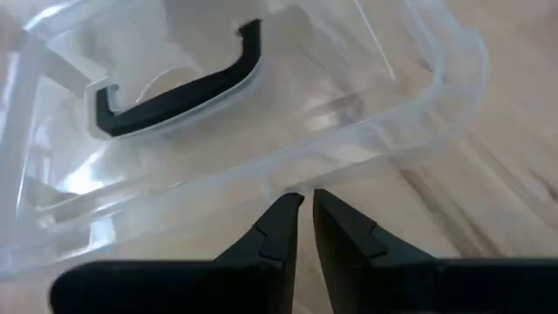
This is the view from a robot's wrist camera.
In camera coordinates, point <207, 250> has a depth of 0.146 meters.
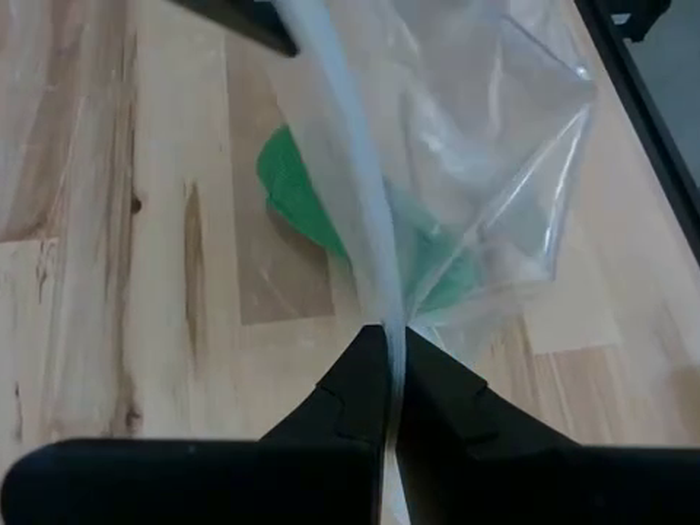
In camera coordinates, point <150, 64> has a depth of 0.276 meters.
